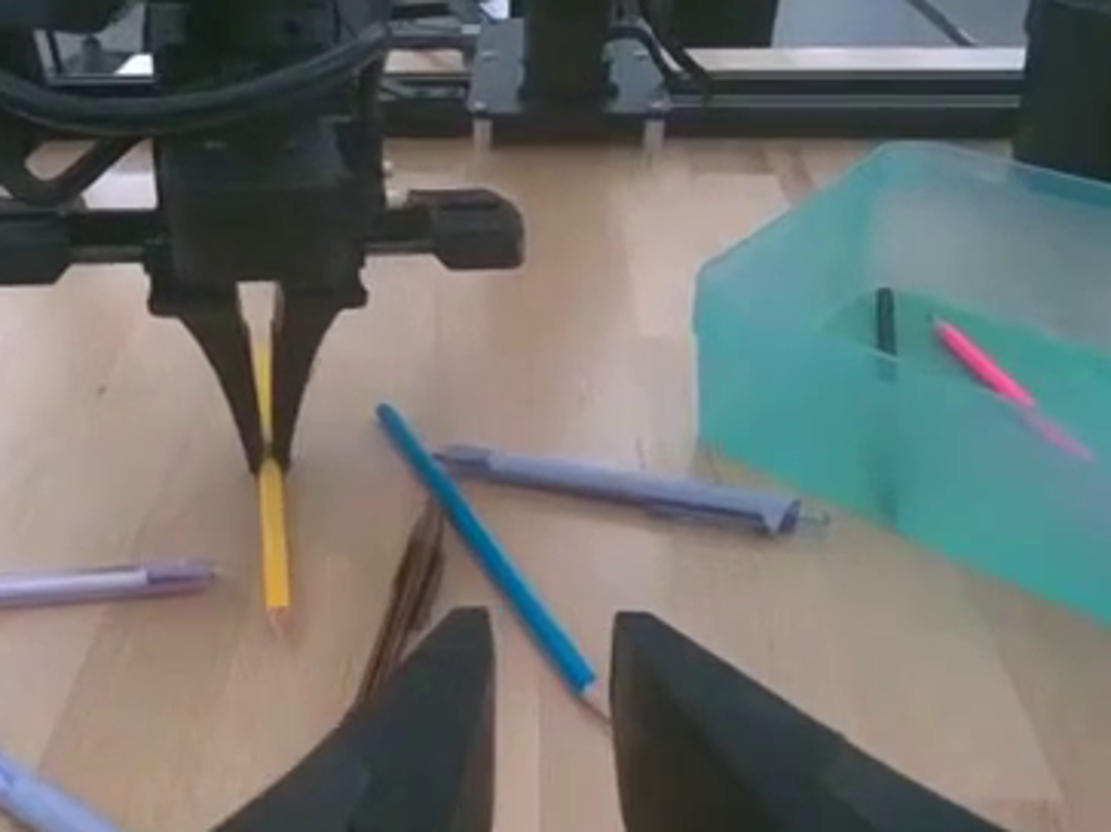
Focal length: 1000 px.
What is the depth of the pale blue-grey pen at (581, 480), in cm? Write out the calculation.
True size ≈ 14.2 cm
Edges: (438, 456), (824, 522)
Size in the image = √((824 - 438)² + (522 - 456)²) = 392 px
Depth = focal length × true size / size in the image = 1000 × 14.2 / 392 = 36.2 cm
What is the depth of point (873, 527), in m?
0.352
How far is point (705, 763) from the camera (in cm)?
7.9
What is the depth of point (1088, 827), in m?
0.259
